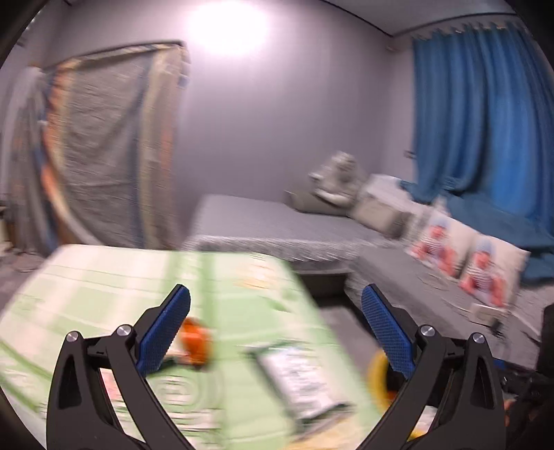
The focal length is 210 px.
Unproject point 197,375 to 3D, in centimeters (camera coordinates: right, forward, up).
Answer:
(-11.2, 22.8, -21.2)

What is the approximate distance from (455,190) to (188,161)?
7.341 feet

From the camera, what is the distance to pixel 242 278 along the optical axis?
48.4 cm

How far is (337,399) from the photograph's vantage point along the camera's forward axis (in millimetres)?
209

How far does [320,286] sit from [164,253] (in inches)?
39.37

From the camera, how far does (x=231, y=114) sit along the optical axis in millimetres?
1702

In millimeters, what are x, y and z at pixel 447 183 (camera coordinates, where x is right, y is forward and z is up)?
(1349, 1262, 330)

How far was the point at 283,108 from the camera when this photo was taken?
1.807 meters

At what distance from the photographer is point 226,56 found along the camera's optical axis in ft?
4.845

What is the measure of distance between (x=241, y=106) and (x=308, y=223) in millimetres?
1204

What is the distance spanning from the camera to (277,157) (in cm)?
195.4

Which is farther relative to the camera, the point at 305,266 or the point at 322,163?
the point at 322,163

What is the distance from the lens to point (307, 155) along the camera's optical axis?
2.030 metres

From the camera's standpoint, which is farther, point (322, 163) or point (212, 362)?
point (322, 163)

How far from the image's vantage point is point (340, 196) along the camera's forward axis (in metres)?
1.945

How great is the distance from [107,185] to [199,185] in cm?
87.9

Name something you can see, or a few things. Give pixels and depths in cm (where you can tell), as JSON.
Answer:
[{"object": "blue curtain", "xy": [485, 121]}, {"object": "flat green-edged packet", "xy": [305, 381], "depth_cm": 21.7}, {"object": "grey bed", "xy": [270, 222], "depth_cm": 141.7}, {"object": "covered wardrobe", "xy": [111, 149], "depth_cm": 103.4}]

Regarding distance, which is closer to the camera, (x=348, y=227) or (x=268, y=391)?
(x=268, y=391)
